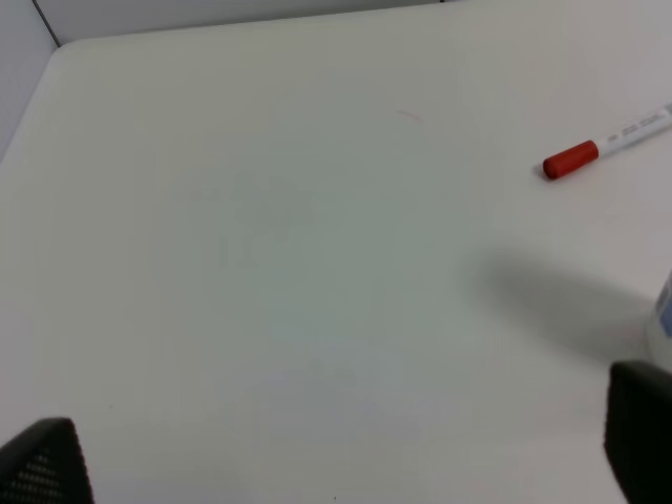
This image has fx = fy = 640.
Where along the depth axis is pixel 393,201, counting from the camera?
48.9 centimetres, roughly.

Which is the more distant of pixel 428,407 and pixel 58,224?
My answer is pixel 58,224.

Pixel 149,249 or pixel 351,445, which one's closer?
Pixel 351,445 is nearer the lens.

